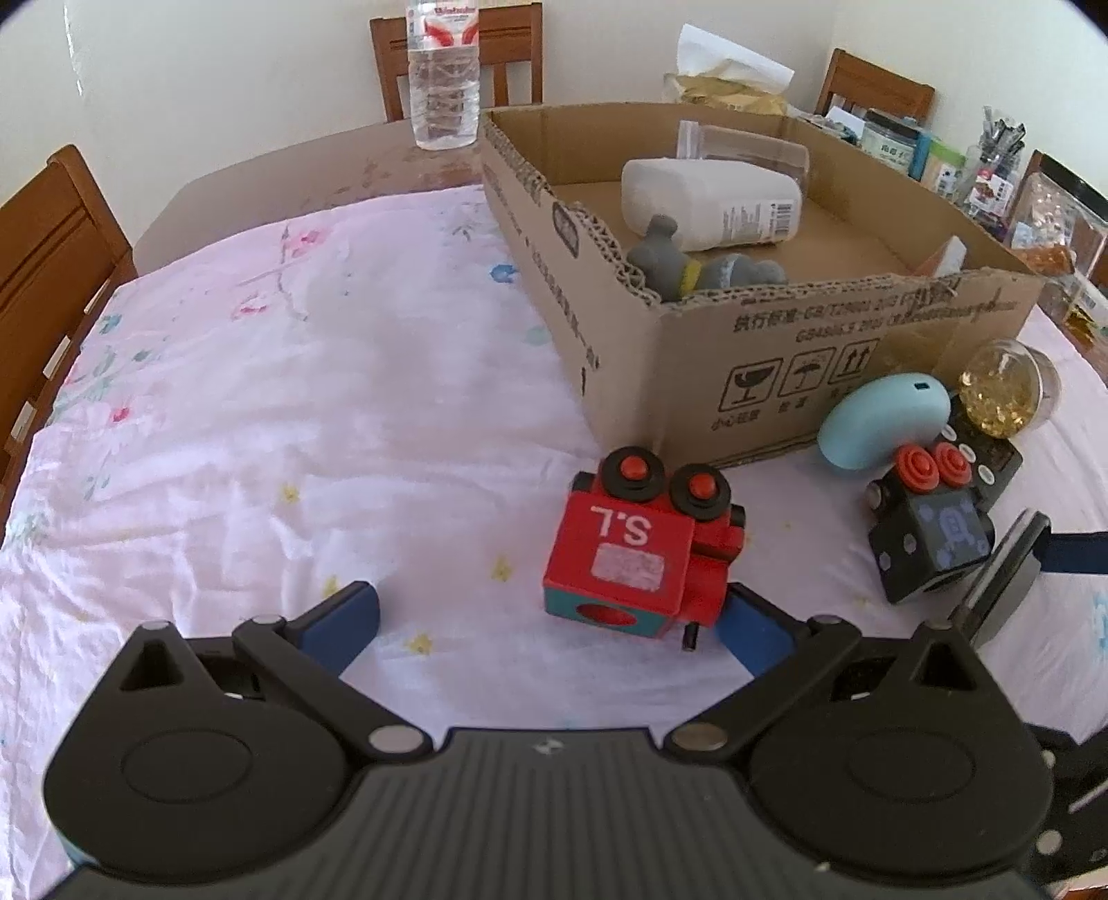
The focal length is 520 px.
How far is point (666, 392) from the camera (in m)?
0.137
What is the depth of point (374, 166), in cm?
39.3
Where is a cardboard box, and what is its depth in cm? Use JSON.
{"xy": [721, 376], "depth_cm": 13.9}
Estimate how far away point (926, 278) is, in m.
0.138
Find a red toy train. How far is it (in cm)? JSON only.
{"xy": [640, 557], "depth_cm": 13.0}
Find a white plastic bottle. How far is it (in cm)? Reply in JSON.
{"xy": [444, 57], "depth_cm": 33.9}
